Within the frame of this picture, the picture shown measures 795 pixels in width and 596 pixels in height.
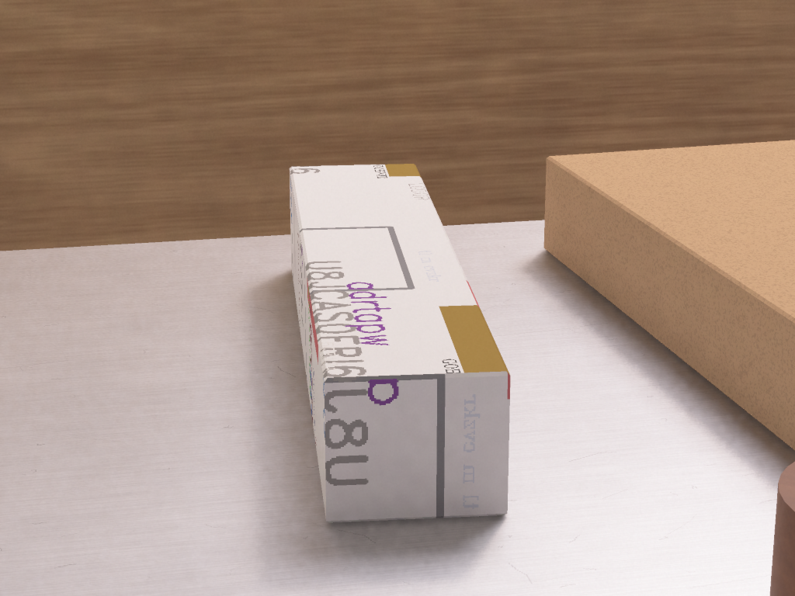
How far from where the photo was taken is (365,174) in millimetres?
567

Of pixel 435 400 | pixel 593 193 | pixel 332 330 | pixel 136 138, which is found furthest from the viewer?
pixel 136 138

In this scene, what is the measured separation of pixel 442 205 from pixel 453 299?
0.463m

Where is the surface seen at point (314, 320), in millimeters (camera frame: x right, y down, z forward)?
(-20, 5, 431)

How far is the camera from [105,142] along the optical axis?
0.858 metres

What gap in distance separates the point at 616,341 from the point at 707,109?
424mm

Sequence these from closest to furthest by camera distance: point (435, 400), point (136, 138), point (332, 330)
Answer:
1. point (435, 400)
2. point (332, 330)
3. point (136, 138)

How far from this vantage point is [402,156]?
0.892m

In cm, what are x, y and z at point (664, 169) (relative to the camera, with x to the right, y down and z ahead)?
(8.9, -4.3, 58.2)

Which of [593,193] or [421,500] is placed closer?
[421,500]

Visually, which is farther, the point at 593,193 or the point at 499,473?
the point at 593,193

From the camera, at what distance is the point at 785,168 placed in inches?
23.00

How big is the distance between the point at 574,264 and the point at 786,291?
0.438 ft

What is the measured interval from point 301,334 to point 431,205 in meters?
0.057

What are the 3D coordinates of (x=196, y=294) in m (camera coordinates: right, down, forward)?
(-0.065, -0.001, 0.564)

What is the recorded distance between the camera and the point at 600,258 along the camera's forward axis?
1.836 ft

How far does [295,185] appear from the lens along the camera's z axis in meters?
0.555

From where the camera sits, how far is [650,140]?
0.917 meters

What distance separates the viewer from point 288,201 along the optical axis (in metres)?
0.887

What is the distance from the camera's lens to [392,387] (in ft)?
1.289

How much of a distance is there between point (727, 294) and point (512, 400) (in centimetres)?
6.5

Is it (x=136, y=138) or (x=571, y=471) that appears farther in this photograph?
(x=136, y=138)

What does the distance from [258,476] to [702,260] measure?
14.3 centimetres
